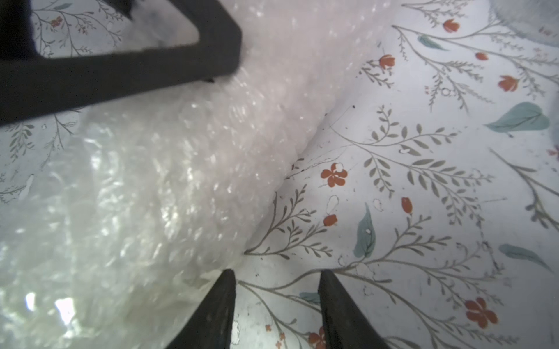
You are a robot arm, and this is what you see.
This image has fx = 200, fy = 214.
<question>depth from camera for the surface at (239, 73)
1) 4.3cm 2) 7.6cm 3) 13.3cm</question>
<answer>2</answer>
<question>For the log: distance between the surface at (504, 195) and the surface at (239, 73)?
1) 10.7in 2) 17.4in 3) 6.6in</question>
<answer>3</answer>
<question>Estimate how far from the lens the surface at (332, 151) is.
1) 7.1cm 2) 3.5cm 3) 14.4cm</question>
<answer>3</answer>
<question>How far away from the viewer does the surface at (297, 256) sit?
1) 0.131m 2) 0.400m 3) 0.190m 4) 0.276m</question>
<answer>1</answer>
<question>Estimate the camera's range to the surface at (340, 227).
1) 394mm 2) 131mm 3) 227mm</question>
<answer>2</answer>
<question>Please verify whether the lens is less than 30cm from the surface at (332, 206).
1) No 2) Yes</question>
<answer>2</answer>
